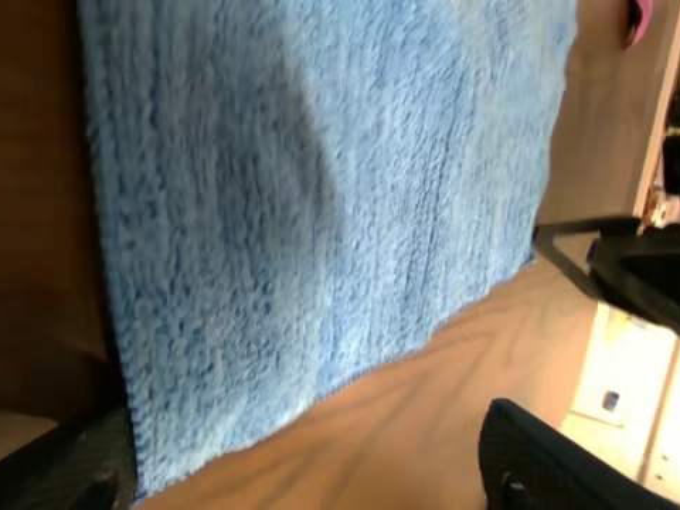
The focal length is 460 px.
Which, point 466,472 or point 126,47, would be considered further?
point 466,472

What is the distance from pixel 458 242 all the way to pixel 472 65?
7.1 cm

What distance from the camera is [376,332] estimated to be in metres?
0.15

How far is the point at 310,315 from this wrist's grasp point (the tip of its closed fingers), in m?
0.03

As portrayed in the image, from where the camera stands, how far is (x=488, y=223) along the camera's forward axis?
0.756ft

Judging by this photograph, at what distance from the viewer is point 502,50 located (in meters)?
0.20

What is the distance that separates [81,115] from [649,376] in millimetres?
4090

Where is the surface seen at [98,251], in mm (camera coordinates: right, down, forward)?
(-44, -1, 81)

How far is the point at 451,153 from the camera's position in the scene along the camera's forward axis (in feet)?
0.56

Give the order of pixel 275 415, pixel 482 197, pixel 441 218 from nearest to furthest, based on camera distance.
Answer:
pixel 275 415 → pixel 441 218 → pixel 482 197

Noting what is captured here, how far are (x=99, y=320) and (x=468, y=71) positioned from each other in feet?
0.48

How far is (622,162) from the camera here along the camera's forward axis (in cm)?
64.5

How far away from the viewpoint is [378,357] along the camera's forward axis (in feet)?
0.53

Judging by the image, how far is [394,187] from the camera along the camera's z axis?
0.14 meters

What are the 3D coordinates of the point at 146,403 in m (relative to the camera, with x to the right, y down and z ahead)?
(-0.037, 0.029, 0.086)

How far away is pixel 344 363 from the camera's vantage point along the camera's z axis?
0.14m

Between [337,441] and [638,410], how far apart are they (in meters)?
4.04

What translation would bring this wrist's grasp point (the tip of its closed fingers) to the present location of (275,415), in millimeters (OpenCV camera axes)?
(-9, 9, 26)

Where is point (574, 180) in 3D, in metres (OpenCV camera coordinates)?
(0.202, -0.064, 0.413)

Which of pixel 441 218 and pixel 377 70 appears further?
pixel 441 218

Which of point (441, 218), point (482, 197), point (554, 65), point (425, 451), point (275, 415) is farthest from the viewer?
point (554, 65)

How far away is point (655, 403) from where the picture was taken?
11.117ft

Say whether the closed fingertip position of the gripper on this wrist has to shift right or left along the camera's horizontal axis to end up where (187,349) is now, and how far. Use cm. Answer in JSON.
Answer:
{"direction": "left", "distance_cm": 2.2}

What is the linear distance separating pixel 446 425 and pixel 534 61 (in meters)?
0.20

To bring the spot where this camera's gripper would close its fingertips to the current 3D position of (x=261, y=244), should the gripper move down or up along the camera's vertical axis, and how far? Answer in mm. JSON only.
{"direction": "up", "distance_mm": 36}

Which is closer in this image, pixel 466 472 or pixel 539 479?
pixel 539 479

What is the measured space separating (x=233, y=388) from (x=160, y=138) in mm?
56
